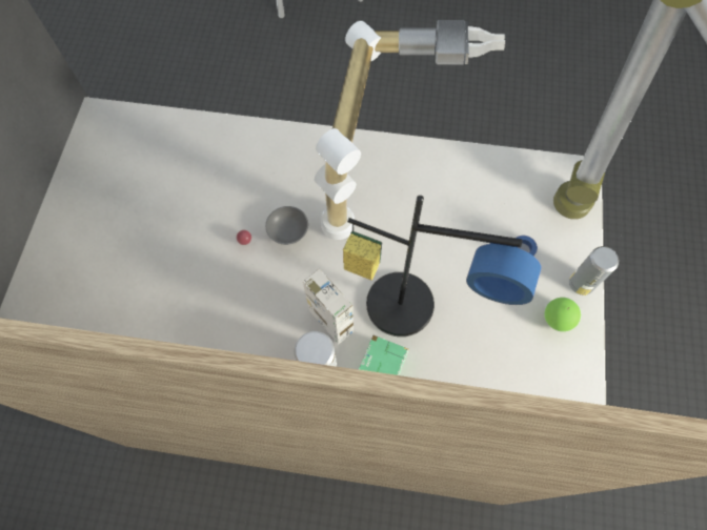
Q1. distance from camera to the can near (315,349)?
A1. Approximately 109.4 cm

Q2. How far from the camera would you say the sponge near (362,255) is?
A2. Approximately 99.7 cm

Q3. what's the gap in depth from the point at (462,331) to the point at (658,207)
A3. Approximately 116.5 cm

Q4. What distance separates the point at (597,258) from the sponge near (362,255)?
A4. Approximately 46.5 cm

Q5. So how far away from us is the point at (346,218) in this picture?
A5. Approximately 127.1 cm

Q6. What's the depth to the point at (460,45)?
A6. Approximately 118.3 cm

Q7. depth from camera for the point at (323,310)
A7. Approximately 110.7 cm

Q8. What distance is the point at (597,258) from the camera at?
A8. Approximately 113.5 cm

